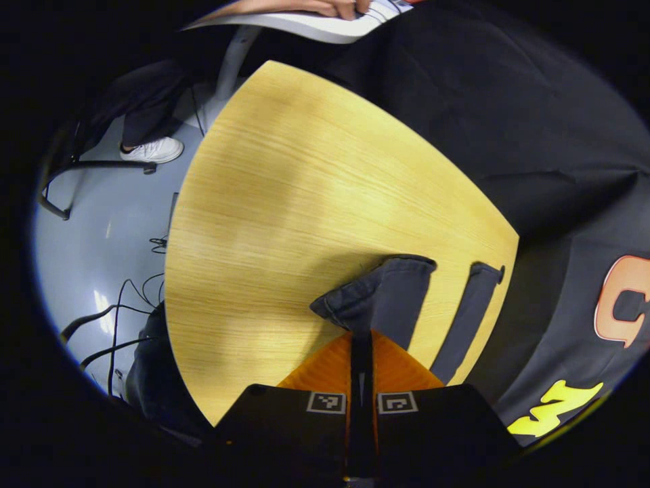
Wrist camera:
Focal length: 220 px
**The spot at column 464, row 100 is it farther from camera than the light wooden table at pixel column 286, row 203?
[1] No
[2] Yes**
2

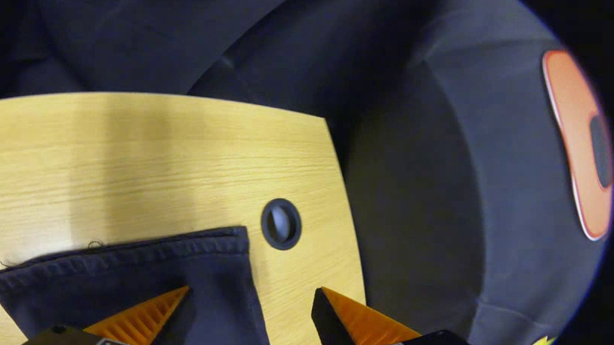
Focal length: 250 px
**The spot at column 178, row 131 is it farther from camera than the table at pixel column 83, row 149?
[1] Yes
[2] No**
1

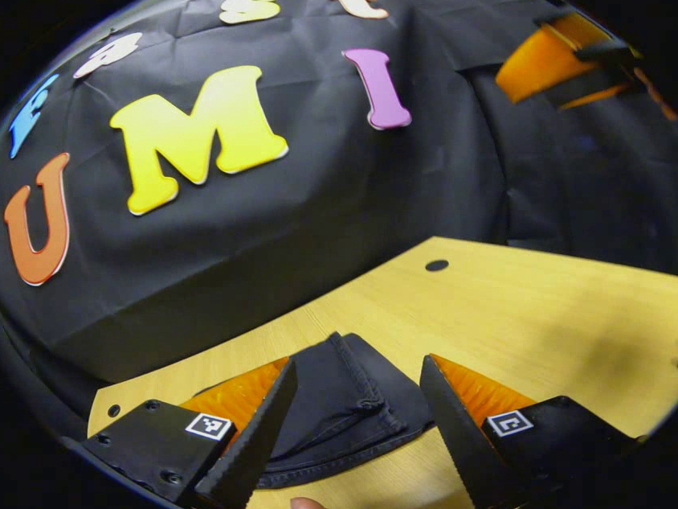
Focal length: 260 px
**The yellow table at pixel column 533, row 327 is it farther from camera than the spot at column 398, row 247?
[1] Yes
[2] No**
2

